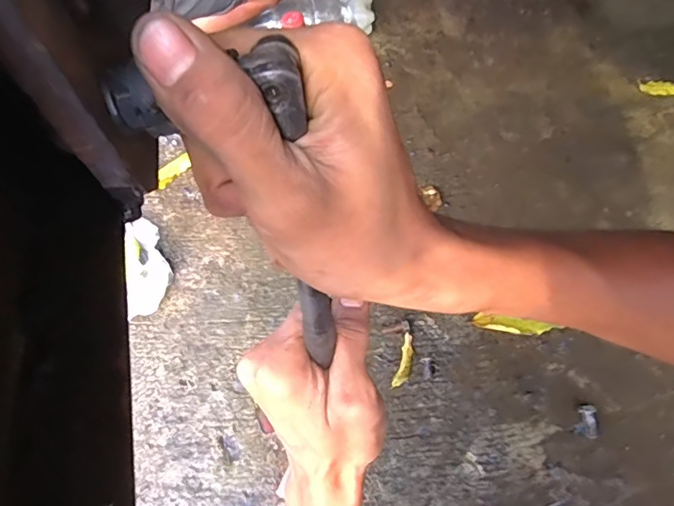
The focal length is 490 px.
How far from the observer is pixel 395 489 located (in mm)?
631

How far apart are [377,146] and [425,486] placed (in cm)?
59.3

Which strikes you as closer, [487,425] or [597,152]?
[487,425]

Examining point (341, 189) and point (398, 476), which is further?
point (398, 476)

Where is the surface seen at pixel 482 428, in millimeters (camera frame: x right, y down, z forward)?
(199, 241, 680)

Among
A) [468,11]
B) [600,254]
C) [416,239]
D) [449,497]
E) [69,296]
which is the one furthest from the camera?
[468,11]

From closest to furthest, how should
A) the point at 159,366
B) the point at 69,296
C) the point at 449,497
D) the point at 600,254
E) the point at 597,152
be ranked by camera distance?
the point at 69,296, the point at 600,254, the point at 449,497, the point at 159,366, the point at 597,152

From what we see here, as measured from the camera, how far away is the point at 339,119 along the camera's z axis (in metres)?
0.15

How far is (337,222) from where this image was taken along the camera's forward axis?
15.3cm

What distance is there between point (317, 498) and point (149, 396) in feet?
1.58

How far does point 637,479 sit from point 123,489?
73.9cm

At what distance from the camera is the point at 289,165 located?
14.1 centimetres

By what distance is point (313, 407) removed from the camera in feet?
0.82

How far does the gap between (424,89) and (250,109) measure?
92.6cm

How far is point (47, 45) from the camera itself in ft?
0.37

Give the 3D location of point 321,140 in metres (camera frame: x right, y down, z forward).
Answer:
(-0.005, -0.035, 0.153)

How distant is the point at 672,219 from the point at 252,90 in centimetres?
90.4

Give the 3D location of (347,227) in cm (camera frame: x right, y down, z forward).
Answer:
(0.3, -0.8, 15.6)

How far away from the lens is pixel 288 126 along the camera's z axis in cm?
14.8

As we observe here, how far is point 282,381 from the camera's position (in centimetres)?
24.5

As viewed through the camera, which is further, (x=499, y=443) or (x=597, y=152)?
(x=597, y=152)

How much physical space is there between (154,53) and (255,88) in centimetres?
2.7

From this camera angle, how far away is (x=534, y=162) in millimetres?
916
